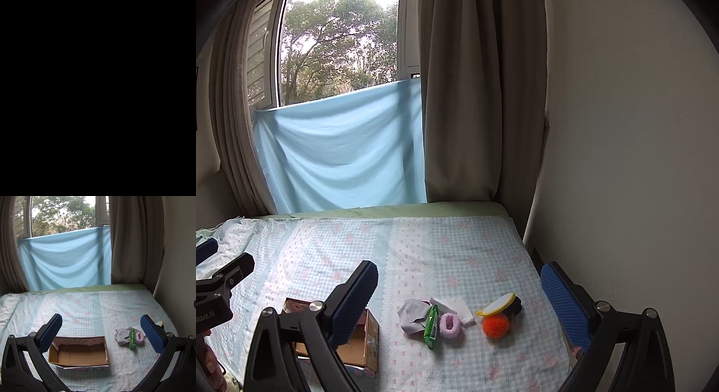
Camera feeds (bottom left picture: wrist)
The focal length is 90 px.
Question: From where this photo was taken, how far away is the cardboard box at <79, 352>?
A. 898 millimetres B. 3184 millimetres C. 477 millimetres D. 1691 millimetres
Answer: C

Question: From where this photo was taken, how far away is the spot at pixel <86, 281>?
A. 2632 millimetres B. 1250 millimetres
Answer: B

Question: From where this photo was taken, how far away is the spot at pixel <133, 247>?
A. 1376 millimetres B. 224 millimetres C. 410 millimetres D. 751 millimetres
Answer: D

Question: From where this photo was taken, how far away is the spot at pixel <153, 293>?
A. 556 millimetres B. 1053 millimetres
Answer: B

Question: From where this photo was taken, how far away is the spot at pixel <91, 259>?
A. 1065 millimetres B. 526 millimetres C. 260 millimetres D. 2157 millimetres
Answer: A

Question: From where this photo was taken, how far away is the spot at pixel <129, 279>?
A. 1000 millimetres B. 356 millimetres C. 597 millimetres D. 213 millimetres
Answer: A

